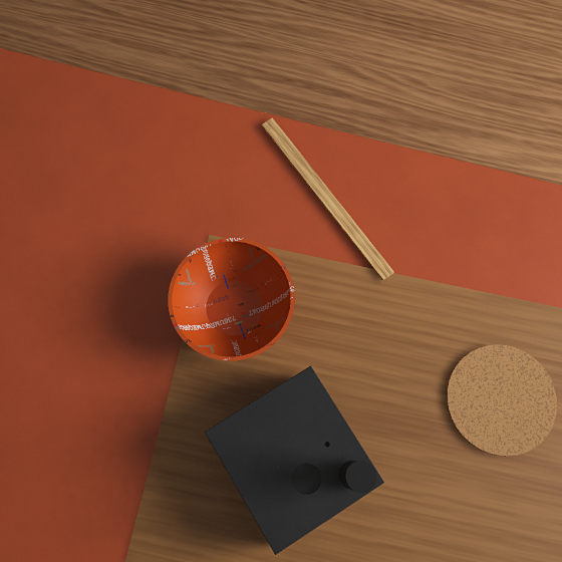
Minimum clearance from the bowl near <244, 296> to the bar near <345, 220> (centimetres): 8.2cm
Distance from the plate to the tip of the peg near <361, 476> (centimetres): 5.3cm
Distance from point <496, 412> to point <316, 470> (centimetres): 17.3cm
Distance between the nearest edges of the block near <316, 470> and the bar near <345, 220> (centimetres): 11.0cm
